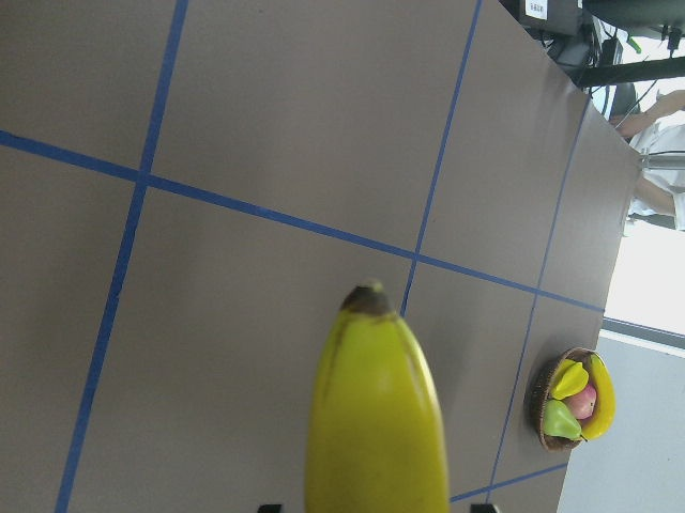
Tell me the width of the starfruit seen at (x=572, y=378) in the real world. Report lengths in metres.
That'd be about 0.06 metres.
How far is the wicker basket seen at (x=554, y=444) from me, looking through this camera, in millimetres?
Roughly 1092 millimetres.
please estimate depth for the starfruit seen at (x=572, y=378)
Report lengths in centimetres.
I'd estimate 102 centimetres.
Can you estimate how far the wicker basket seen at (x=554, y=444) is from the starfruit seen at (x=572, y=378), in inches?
They're about 7 inches apart.
